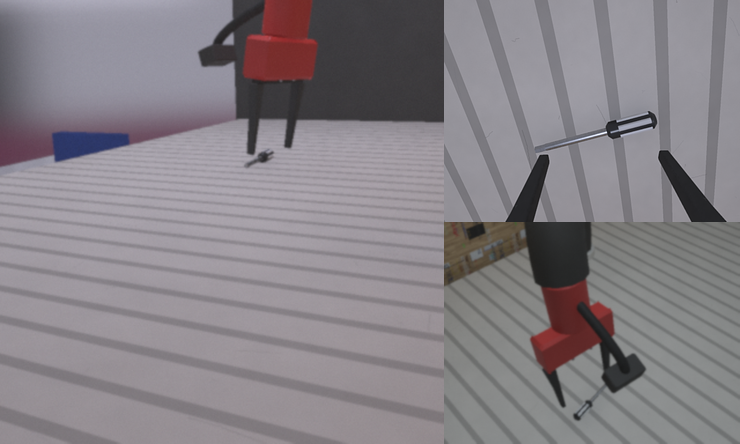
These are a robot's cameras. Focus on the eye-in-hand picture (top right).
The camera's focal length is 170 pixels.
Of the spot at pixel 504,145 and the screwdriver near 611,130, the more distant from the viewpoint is the spot at pixel 504,145.
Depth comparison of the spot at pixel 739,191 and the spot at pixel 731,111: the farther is the spot at pixel 739,191.
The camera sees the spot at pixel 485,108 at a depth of 14.8 cm.
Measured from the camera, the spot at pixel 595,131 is 14.2 cm away.
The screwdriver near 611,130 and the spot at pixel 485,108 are 11.1 cm apart.
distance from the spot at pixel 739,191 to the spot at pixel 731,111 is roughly 9.0 cm
